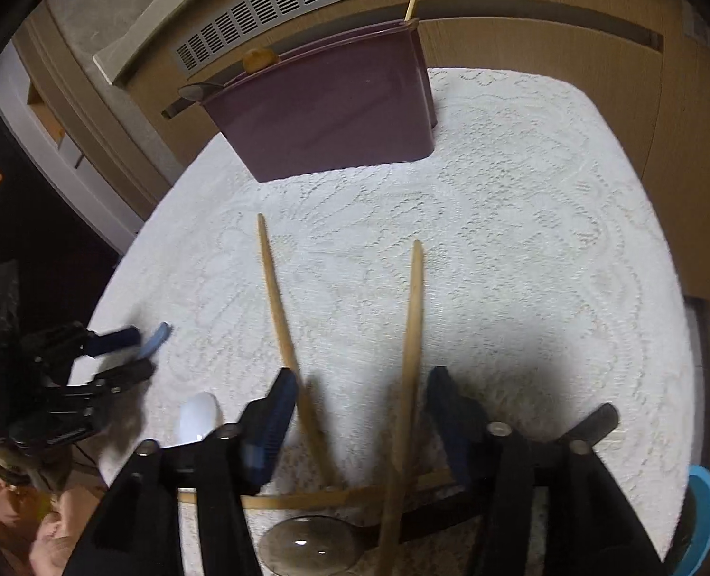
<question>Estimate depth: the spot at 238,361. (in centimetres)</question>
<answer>16 cm</answer>
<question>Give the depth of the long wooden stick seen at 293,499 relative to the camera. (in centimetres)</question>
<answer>11 cm</answer>
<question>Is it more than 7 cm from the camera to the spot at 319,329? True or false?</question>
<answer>true</answer>
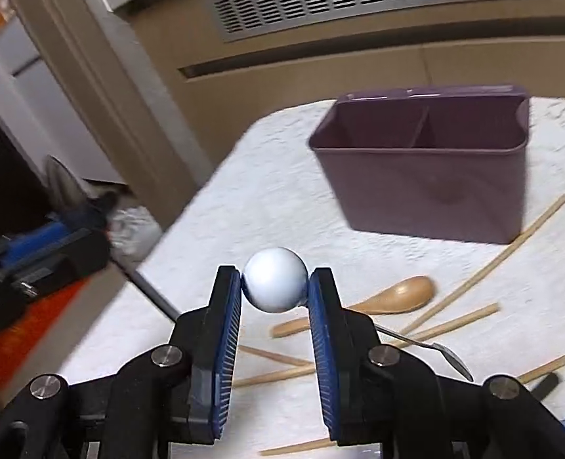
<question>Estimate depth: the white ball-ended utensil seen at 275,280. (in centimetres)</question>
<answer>12 cm</answer>
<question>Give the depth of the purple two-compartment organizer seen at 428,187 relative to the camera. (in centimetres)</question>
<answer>31 cm</answer>
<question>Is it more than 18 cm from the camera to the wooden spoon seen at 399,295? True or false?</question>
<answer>true</answer>
